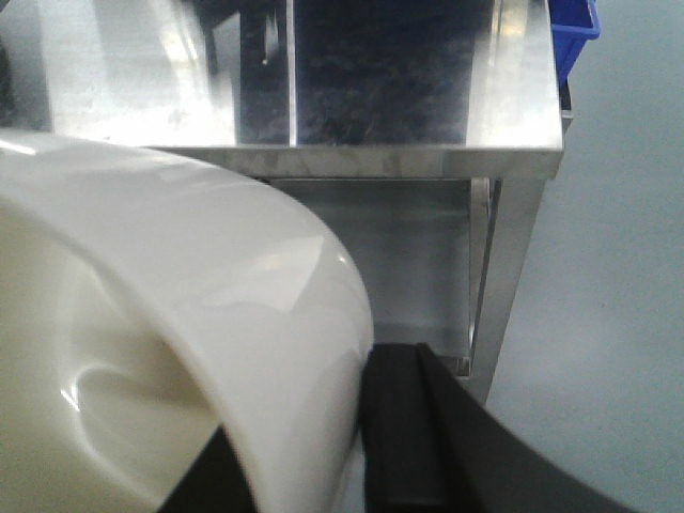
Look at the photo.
- What depth would a depth sensor at the camera report for the surface at column 360, row 39? No need to be exact.
- 0.54 m
- So how far away from us is the bin seen at column 160, row 322 in this picture? No need to be exact.
- 0.07 m
- I'd like to know which is nearer the camera: the surface at column 226, row 68 or the surface at column 473, row 415.
- the surface at column 473, row 415
- Which is more close to camera, the surface at column 99, row 398 or the surface at column 340, row 191?
- the surface at column 99, row 398
